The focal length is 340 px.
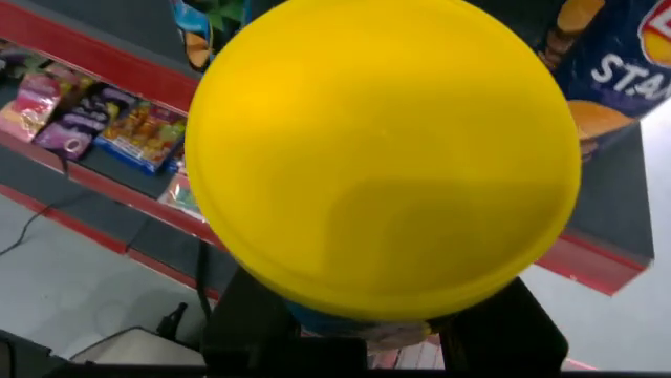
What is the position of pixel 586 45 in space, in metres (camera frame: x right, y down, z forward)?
(0.150, -0.088, 0.206)

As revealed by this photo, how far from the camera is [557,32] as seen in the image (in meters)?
0.34

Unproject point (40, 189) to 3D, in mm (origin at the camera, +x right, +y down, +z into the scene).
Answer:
(-969, -3, 1089)

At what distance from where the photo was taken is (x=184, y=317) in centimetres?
100.4

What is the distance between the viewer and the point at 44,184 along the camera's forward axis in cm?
109.6

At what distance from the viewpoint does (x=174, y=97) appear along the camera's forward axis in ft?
1.07

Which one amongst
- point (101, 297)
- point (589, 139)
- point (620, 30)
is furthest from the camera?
point (101, 297)

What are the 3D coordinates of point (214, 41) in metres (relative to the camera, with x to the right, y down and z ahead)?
(-0.106, -0.126, 0.287)

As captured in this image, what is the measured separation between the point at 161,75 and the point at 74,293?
1029mm

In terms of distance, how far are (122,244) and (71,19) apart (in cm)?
86.0

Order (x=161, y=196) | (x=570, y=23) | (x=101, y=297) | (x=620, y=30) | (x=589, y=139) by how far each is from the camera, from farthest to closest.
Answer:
(x=101, y=297) → (x=161, y=196) → (x=570, y=23) → (x=589, y=139) → (x=620, y=30)

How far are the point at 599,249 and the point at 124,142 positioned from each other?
2.640 ft

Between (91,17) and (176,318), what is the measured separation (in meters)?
0.86

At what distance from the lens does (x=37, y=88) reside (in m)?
0.76

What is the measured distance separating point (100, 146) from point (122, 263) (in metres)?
0.50

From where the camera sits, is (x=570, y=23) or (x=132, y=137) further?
(x=132, y=137)

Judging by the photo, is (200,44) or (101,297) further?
(101,297)

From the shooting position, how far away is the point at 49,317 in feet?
3.24

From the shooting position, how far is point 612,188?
0.30 meters

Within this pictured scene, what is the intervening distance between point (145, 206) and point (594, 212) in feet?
2.46

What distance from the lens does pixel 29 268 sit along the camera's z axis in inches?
41.00

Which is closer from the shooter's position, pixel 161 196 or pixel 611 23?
pixel 611 23

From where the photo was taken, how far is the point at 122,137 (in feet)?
2.34
